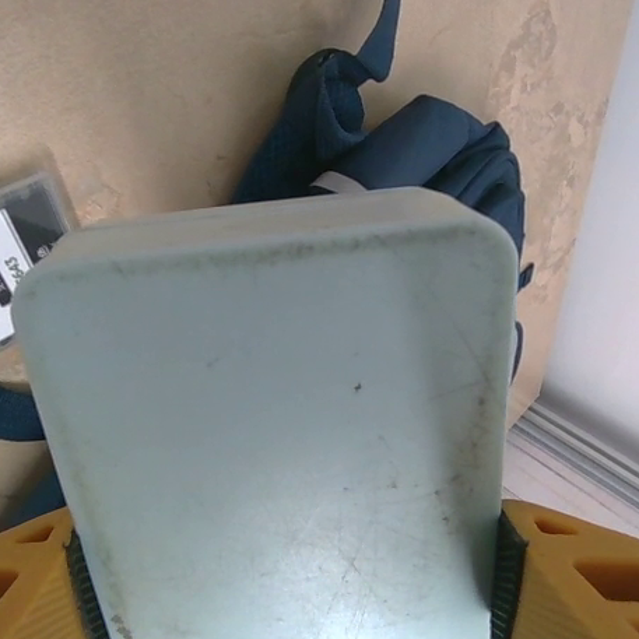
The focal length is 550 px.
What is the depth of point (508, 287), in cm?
6.9
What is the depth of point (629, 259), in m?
0.655
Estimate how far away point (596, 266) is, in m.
0.698
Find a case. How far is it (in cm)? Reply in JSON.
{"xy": [266, 420], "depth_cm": 7.2}
